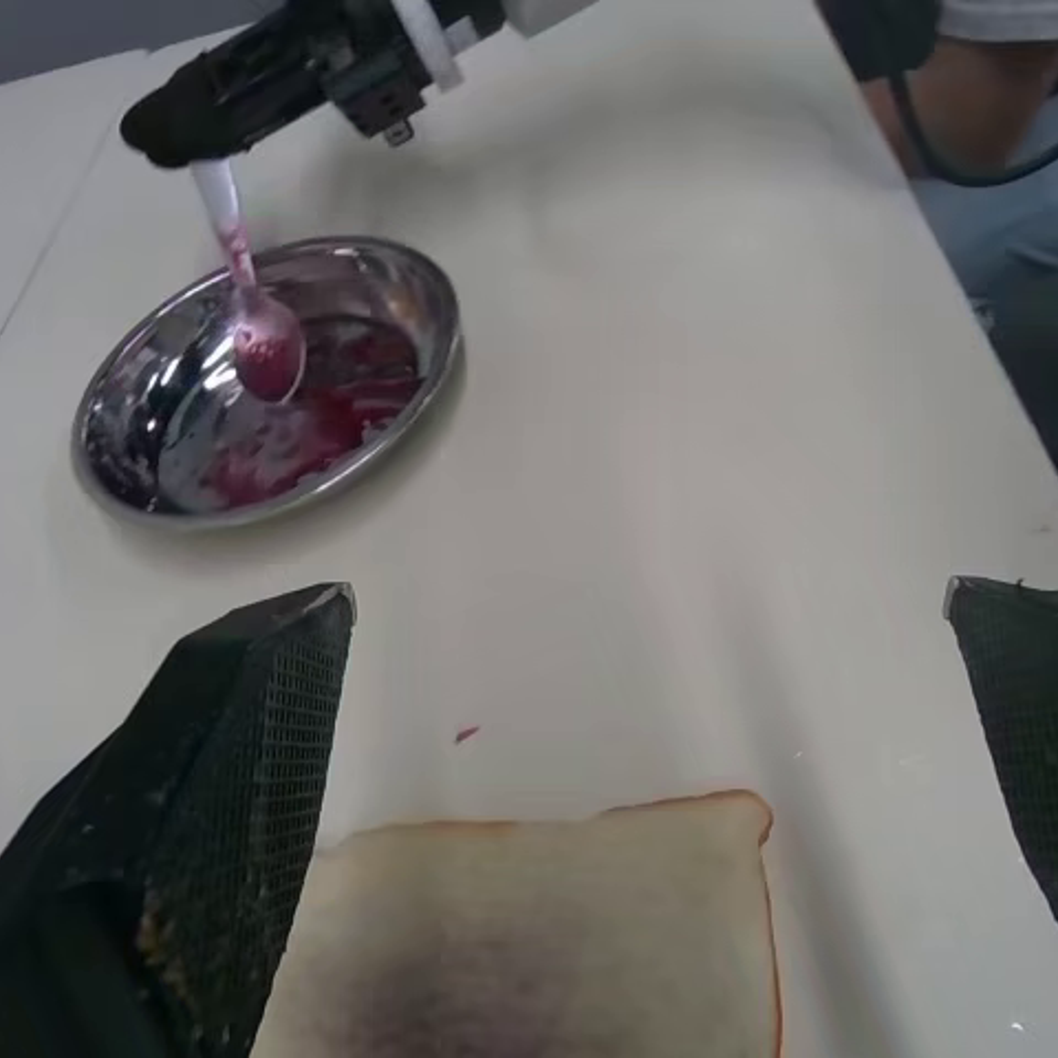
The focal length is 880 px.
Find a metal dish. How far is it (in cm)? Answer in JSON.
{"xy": [177, 450], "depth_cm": 30.8}
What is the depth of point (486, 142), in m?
0.40
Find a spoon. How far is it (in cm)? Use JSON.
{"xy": [270, 351], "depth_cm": 31.7}
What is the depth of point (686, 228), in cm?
33.8
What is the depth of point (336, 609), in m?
0.10
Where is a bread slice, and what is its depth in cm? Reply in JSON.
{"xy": [609, 935], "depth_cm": 18.8}
